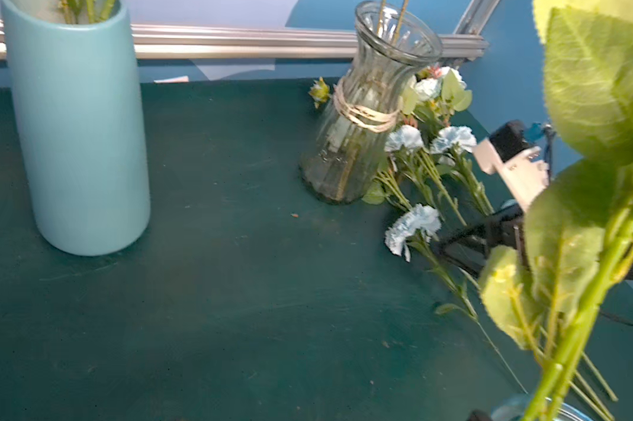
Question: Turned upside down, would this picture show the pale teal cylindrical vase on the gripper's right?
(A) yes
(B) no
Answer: A

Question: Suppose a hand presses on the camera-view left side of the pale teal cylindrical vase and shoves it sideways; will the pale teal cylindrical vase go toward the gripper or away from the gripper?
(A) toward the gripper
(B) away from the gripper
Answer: A

